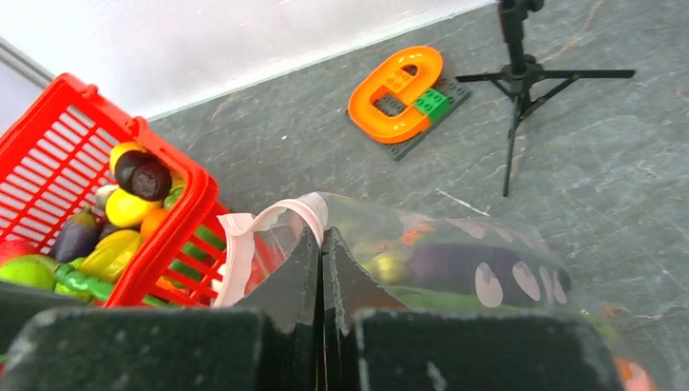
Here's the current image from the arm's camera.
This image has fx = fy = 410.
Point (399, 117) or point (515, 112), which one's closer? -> Point (515, 112)
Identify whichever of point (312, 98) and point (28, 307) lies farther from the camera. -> Point (312, 98)
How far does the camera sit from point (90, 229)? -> Approx. 599 mm
